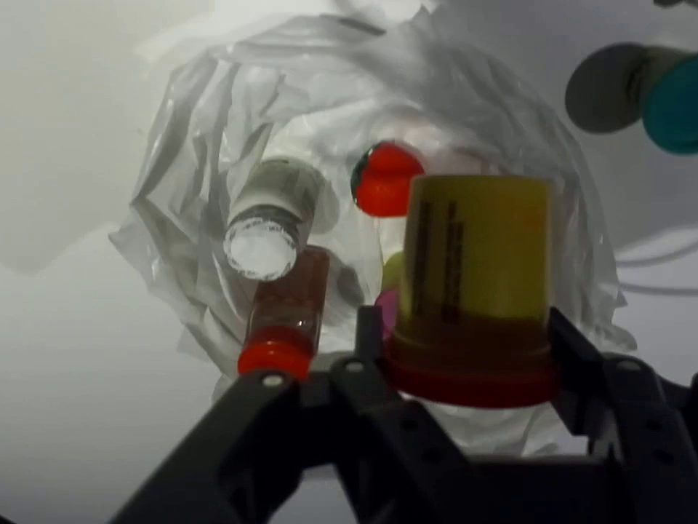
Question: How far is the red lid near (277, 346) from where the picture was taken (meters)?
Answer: about 0.292 meters

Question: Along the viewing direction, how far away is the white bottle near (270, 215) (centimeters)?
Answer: about 27.6 centimeters

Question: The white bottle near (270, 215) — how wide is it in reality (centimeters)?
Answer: about 4.5 centimeters

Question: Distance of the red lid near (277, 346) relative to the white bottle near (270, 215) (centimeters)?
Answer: about 7.2 centimeters

